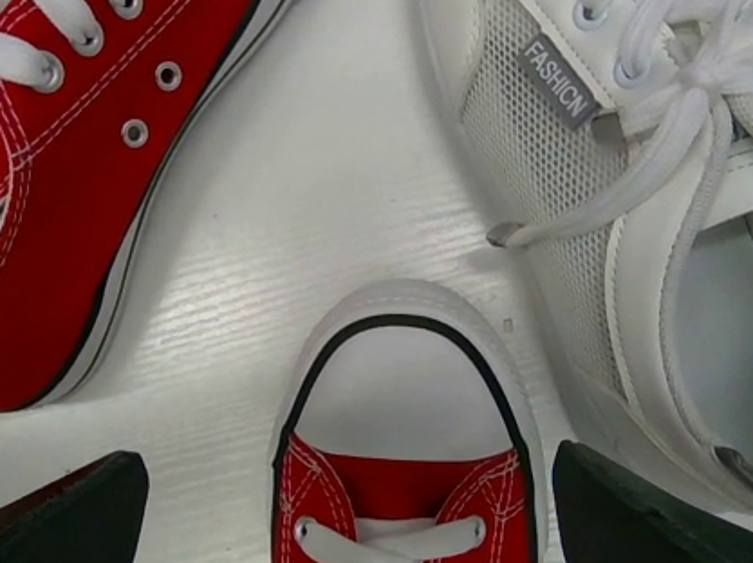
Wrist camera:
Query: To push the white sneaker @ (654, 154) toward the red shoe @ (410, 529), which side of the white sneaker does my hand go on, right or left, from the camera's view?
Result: right
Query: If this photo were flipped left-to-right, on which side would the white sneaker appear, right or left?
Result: left
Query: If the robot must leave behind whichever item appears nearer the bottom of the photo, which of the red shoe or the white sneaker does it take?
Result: the white sneaker
